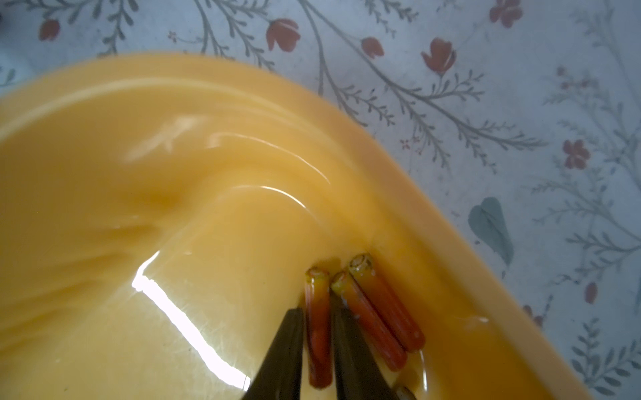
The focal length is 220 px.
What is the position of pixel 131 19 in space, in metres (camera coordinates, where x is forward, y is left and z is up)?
(0.103, 0.086, 0.076)

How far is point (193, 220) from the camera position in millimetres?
95

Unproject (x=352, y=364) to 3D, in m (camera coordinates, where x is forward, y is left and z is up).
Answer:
(0.067, -0.010, -0.047)

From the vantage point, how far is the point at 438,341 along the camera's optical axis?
100 millimetres

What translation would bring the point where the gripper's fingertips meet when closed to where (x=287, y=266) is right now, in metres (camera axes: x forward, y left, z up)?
(0.003, 0.014, 0.022)

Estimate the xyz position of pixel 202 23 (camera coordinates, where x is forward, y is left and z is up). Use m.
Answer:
(0.105, 0.054, 0.075)

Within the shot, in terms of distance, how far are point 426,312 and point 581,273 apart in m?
0.085

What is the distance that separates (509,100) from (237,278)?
152 mm

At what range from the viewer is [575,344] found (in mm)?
111

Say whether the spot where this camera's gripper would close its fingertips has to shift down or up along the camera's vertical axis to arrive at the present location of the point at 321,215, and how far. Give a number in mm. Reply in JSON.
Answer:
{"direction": "up", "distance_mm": 43}

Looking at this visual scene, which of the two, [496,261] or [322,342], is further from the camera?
[496,261]

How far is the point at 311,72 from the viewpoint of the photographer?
107 millimetres

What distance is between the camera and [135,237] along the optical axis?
0.291 feet

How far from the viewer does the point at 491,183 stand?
10.9cm

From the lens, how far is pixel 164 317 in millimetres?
97

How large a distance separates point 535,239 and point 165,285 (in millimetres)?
174

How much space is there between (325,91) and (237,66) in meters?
0.042

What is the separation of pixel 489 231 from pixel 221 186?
0.127 meters

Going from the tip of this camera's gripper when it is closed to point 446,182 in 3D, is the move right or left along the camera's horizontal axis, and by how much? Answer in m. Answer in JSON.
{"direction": "right", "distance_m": 0.062}

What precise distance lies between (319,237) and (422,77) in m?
0.087

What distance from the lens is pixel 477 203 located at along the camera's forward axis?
0.357ft

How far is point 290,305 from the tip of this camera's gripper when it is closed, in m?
0.014

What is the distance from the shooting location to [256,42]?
4.16 inches
